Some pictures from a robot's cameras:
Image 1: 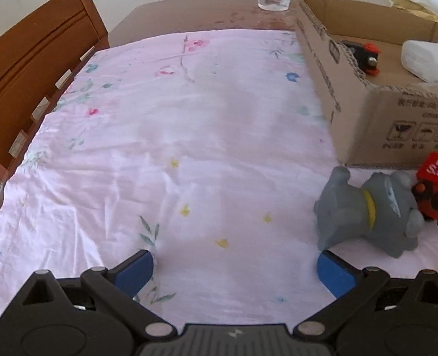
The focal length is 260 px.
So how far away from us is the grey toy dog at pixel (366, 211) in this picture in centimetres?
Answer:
12.4
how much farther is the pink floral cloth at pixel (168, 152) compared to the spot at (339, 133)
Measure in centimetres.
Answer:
2.8
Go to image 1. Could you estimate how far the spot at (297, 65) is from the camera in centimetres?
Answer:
27.4
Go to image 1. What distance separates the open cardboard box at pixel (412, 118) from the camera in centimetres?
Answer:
13.4
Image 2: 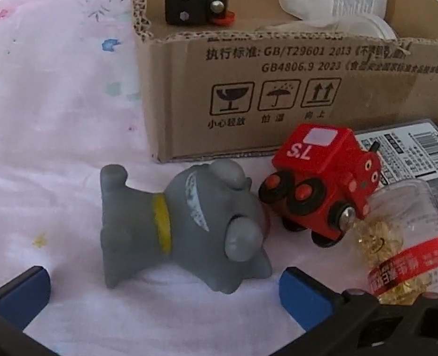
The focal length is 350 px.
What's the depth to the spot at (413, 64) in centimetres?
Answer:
16.8
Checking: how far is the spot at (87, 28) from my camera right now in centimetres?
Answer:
26.4
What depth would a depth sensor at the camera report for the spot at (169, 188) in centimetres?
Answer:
14.1
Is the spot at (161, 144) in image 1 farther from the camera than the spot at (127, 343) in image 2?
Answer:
yes
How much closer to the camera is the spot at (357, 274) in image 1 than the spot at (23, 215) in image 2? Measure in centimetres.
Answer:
6.4
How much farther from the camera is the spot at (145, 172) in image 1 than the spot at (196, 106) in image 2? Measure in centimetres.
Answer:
3.7
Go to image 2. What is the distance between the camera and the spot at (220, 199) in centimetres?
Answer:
12.9
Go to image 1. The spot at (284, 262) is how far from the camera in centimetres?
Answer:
14.7
